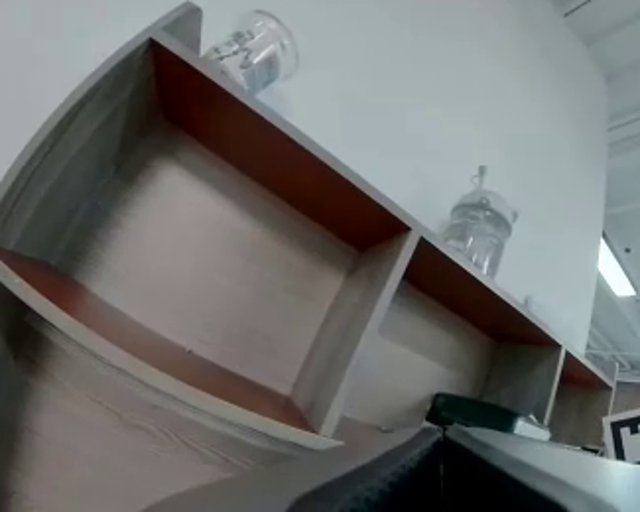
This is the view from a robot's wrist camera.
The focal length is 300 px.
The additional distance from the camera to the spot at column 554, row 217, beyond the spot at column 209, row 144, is 0.210m.
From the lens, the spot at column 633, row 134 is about 1.075m away.
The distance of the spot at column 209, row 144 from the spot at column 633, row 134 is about 2.147m.
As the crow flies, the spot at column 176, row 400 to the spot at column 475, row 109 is 0.692m.
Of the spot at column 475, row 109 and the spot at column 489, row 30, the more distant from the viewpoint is the spot at column 489, row 30.
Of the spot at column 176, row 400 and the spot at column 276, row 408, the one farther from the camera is the spot at column 176, row 400.
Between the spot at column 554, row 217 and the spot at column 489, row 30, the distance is 0.548m.
